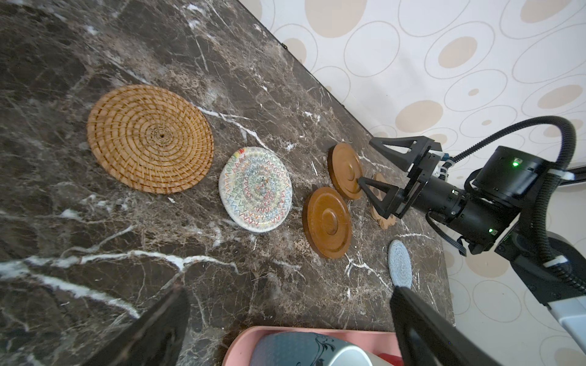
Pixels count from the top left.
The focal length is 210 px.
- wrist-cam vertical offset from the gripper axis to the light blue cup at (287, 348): Down 11.5cm
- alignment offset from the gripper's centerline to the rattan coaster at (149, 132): Left 13.5cm; up 3.9cm
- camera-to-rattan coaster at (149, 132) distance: 20.1cm
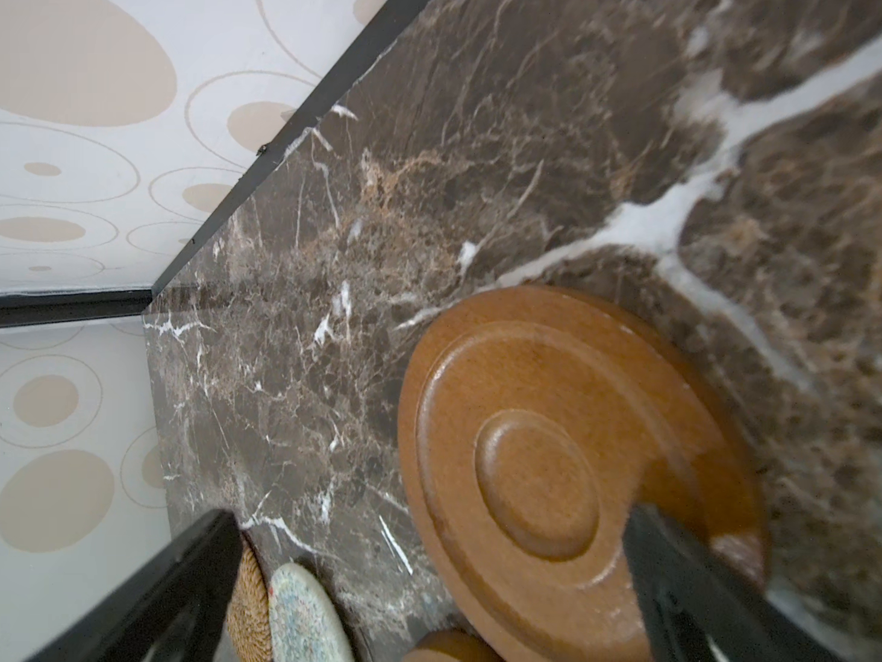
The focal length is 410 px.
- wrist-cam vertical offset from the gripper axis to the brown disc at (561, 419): Up 0.9cm
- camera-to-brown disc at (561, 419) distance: 11.2cm
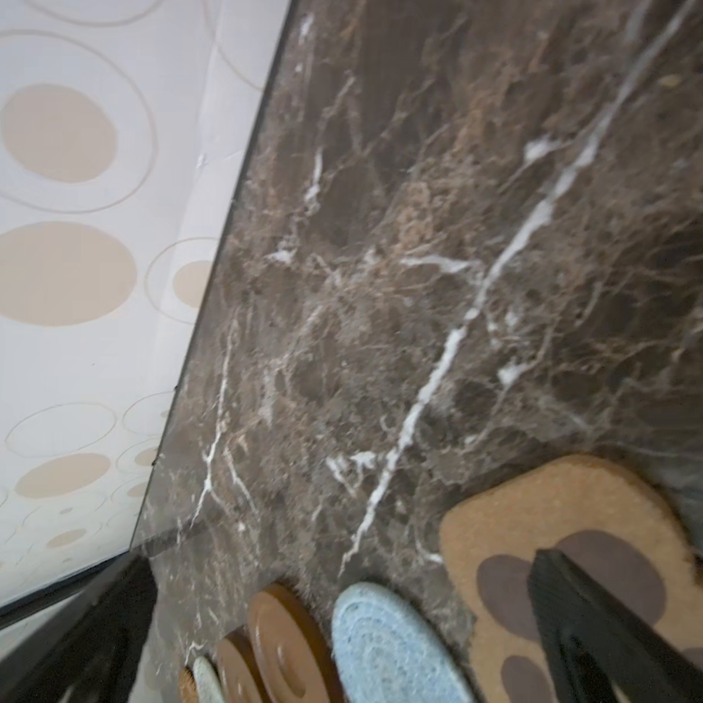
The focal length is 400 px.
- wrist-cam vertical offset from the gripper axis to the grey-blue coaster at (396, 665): Down 14.5cm
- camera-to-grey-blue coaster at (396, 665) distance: 20.7cm
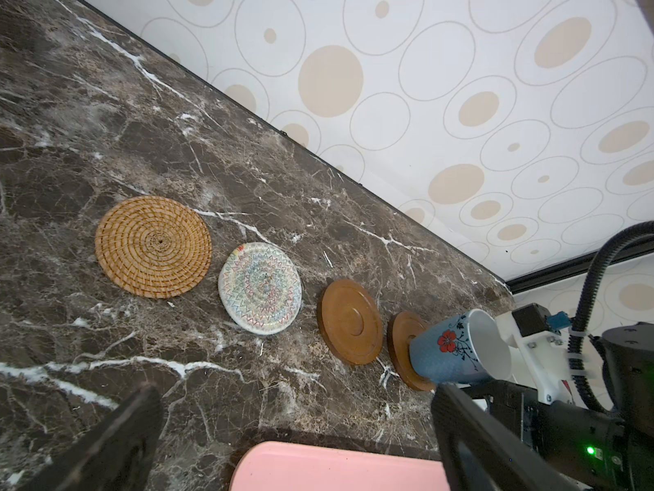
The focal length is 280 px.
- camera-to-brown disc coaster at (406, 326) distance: 43.4cm
